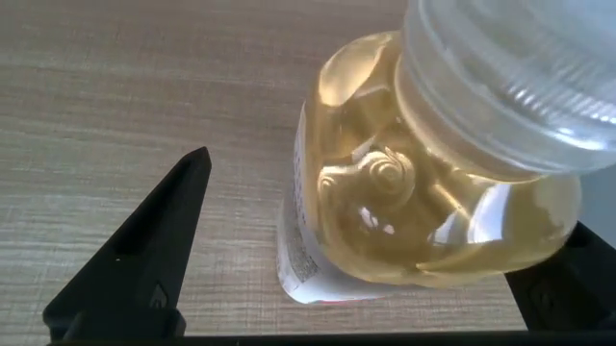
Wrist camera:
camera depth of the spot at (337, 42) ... 10.7 inches.
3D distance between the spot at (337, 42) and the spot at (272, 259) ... 7.5 inches.
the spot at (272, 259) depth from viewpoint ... 7.5 inches.
